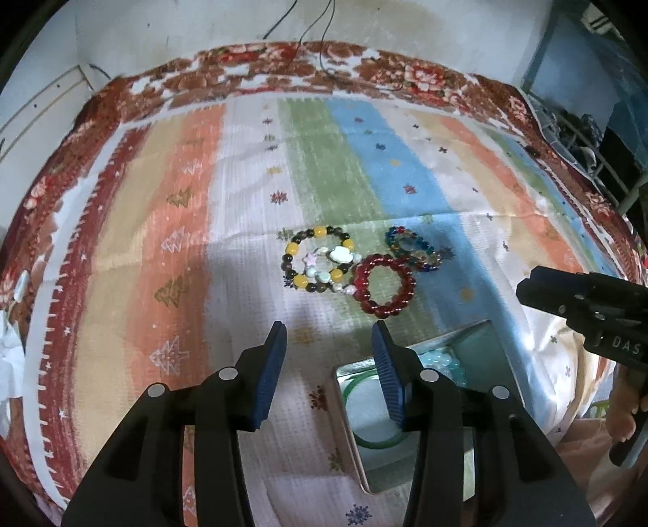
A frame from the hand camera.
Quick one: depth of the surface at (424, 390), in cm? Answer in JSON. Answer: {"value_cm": 7.1}
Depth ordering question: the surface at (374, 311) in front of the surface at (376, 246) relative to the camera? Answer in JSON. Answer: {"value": true}
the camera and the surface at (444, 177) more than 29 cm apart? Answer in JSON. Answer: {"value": true}
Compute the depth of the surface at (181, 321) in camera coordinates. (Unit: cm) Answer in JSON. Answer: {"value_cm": 20.4}
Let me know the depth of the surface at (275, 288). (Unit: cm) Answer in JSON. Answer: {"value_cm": 23.9}
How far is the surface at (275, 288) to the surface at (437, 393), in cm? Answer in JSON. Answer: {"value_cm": 19.5}
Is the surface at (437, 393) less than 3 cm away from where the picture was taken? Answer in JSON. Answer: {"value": false}
